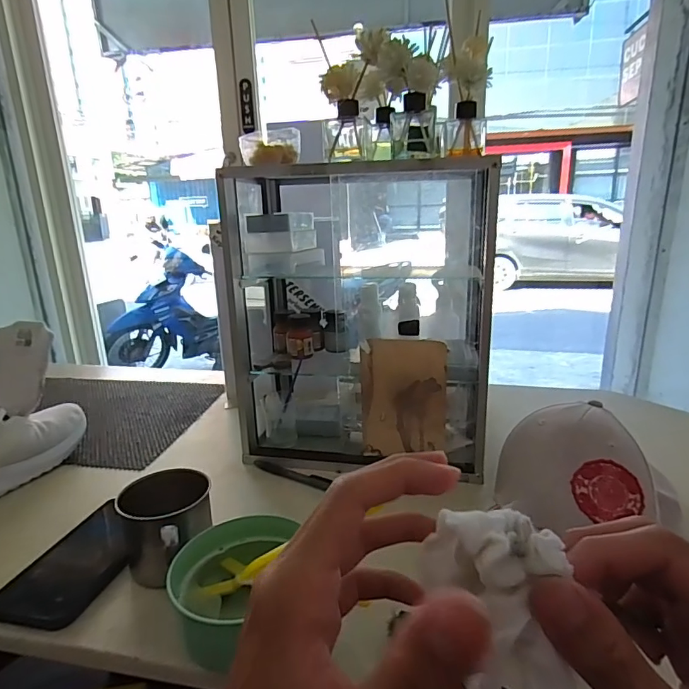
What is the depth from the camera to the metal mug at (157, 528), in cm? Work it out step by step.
Opposite edges: (161, 470), (161, 588)
Physical size across the line of sight ~ 10.5 cm
Apparent size = 588 - 470 = 118 px
Focal length ~ 460 px
Depth = focal length * physical size / apparent size = 460 * 10.5 / 118 = 40.9 cm
